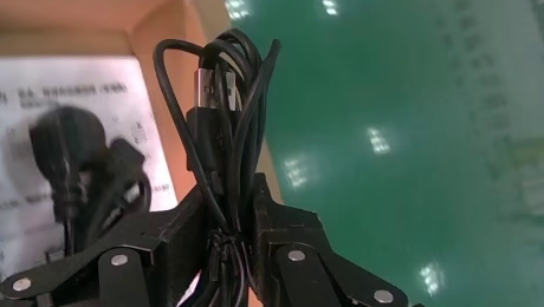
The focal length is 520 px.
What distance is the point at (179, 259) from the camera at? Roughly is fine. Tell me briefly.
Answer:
5 inches, roughly.
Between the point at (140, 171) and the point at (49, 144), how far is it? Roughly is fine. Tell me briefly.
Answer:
I'd say 2 inches.
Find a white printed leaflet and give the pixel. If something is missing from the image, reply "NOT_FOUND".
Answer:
(49, 85)
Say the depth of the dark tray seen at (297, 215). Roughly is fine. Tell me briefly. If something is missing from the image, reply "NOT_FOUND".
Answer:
NOT_FOUND
